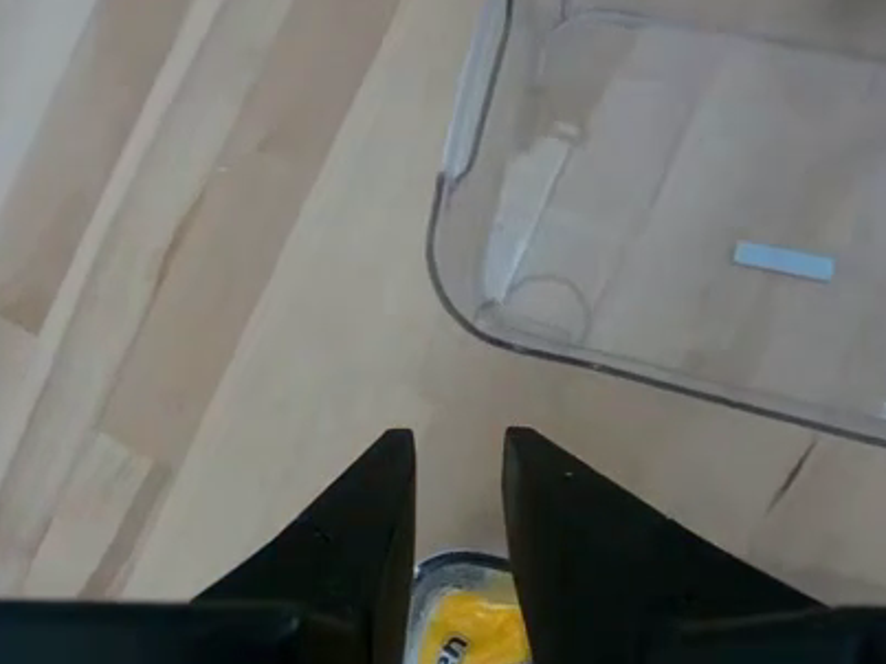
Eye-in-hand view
forward distance from the fingertips along the tool axis to the yellow packet at pixel column 464, row 636	65 millimeters
the yellow packet at pixel column 464, row 636 left-right offset from the gripper axis	right by 11 millimeters
Fingers up or down in cam image for the yellow packet at pixel column 464, row 636	down
